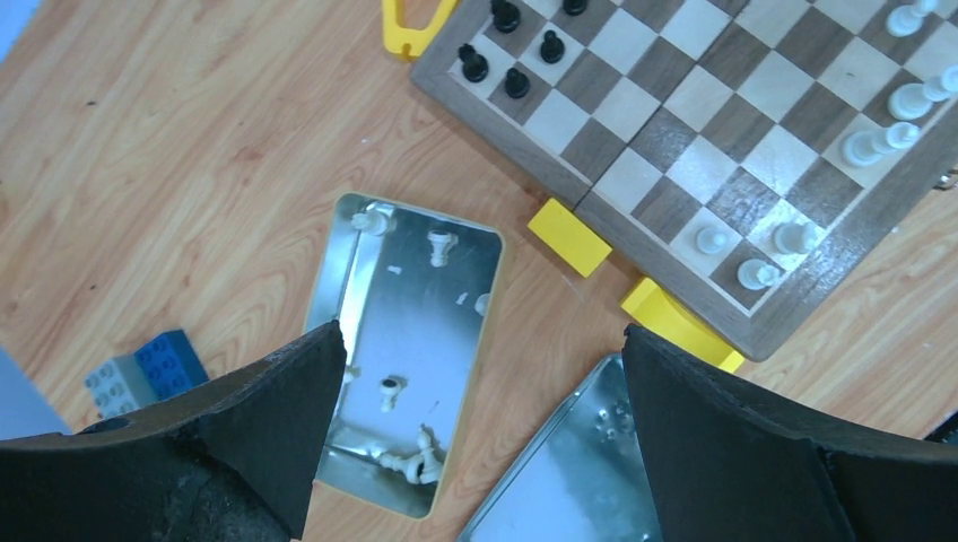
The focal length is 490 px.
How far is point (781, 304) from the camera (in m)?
0.282
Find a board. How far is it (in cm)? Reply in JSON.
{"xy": [680, 129], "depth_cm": 29.0}
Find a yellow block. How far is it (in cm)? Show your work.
Pixel: (580, 247)
Opposite edges: (538, 211), (599, 263)
Span in the image = sqrt((599 - 538)**2 + (263 - 211)**2) = 80 px
Real span ~ 5.0 cm
Distance from the camera = focal length * real span / span in the image = 490 * 5.0 / 80 = 30.6 cm
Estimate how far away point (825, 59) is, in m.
0.273
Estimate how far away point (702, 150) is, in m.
0.288
